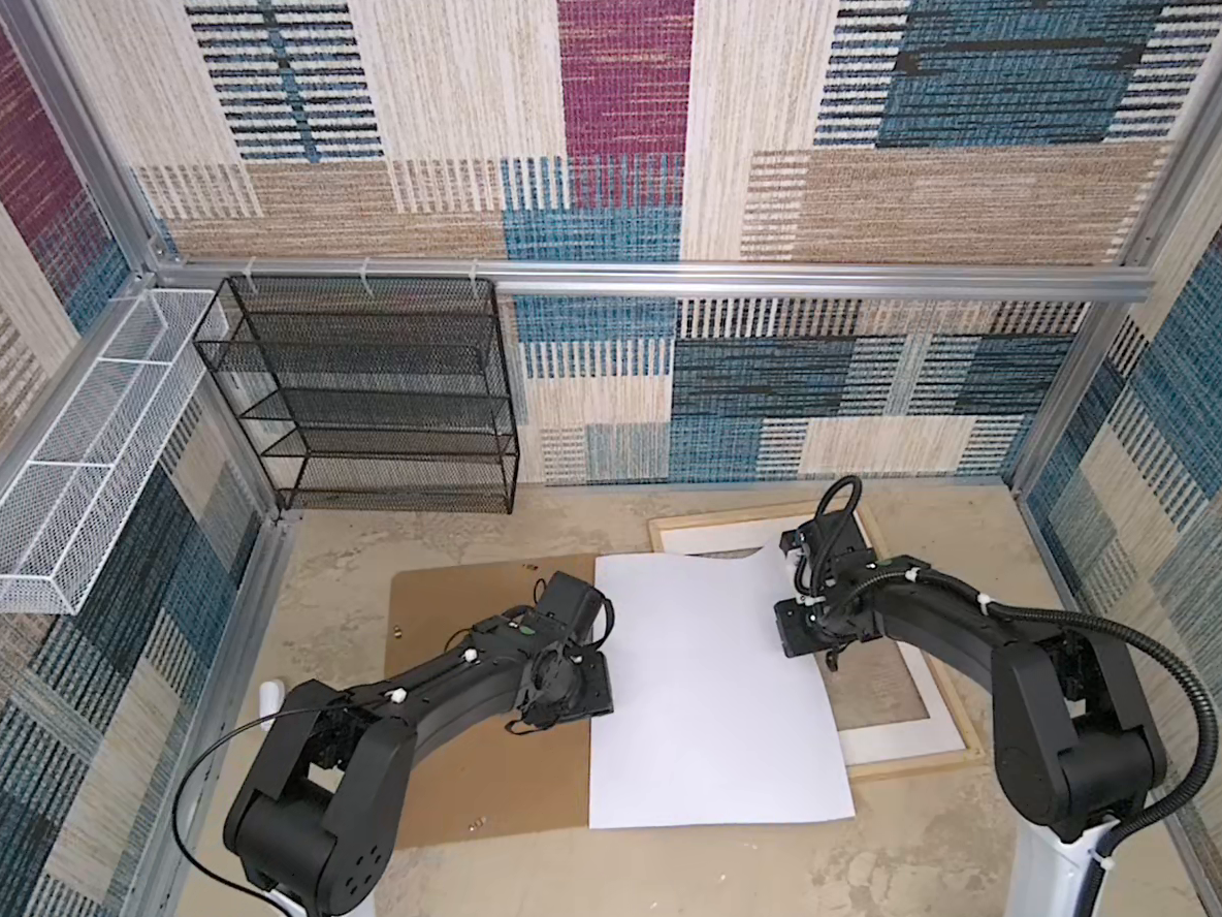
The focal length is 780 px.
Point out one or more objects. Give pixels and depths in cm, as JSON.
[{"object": "white photo mat board", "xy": [866, 745], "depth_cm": 97.1}, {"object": "dark photo print", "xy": [710, 724], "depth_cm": 95.7}, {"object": "brown frame backing board", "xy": [437, 599], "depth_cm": 113.1}, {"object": "black wire shelf rack", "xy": [357, 392], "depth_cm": 112.6}]
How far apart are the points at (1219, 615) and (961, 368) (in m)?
0.46
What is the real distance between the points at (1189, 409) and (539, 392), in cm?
81.4
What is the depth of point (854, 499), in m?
0.83
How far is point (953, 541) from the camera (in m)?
1.16
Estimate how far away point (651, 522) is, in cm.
117.5
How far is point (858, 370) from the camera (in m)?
1.13
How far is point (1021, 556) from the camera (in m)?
1.15
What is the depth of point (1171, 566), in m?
0.95
